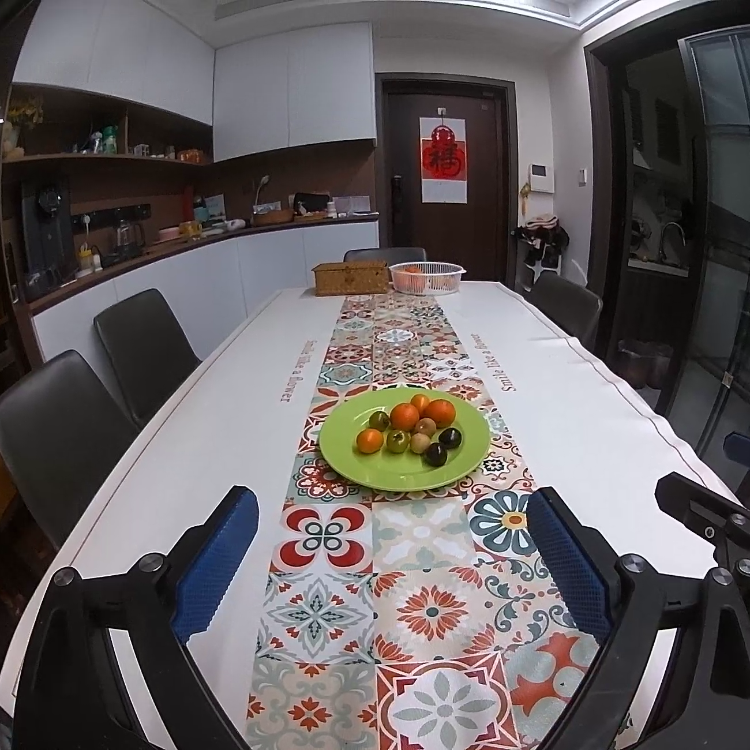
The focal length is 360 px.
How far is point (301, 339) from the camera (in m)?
0.82
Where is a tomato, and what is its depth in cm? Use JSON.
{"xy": [404, 415], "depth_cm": 46.4}
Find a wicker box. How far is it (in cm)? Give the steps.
Position in the image: (356, 277)
Opposite edges: (315, 279), (388, 276)
Apparent span = √((388 - 315)² + (279 - 276)²) = 73 px
True span ≈ 25.1 cm
Distance = focal length × true span / apparent span = 360 × 25.1 / 73 = 123.8 cm
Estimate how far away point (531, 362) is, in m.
0.67
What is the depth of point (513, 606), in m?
0.25
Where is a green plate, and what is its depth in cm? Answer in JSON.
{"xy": [391, 472], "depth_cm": 40.1}
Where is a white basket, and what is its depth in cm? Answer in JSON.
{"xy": [423, 277], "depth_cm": 110.8}
